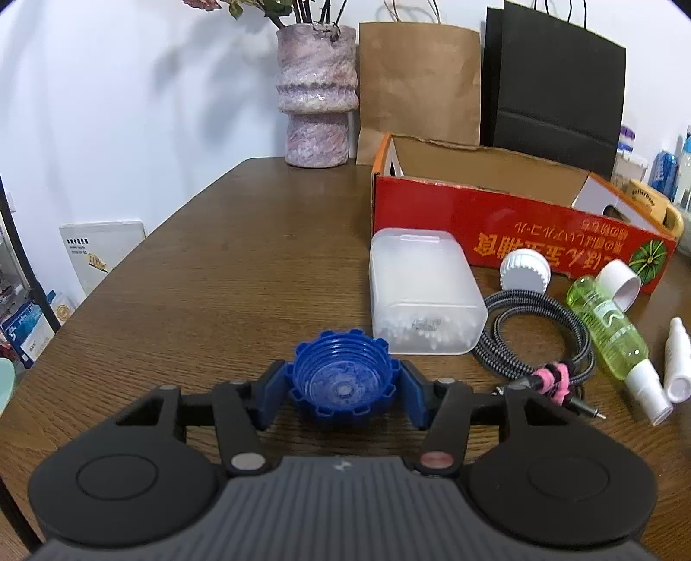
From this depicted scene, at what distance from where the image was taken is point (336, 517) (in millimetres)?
44

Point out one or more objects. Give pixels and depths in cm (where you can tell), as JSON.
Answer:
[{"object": "desk", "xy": [194, 281], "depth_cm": 24.2}, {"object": "clear plastic case", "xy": [421, 294]}, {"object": "blue cap", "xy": [343, 382], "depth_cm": 14.6}]

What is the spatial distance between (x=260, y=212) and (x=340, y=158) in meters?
0.21

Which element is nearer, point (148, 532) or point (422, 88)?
point (148, 532)

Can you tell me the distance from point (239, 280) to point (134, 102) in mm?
643

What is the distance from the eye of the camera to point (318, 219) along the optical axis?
33.1 cm

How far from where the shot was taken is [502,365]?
0.16 meters

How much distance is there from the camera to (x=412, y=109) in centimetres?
45.6

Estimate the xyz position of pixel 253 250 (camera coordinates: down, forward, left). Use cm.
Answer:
(-3.4, 28.1, 8.1)

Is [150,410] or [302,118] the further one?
[302,118]

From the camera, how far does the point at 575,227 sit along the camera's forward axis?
0.706ft

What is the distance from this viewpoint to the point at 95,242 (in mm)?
758

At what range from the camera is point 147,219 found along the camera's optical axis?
0.71 meters

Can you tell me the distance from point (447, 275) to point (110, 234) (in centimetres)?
92.4

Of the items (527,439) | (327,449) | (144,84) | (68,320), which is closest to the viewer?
(527,439)

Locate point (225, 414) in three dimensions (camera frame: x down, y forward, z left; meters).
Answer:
(0.035, 0.079, 0.032)

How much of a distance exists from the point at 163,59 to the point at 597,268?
81.1cm

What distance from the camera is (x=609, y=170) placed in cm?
40.0
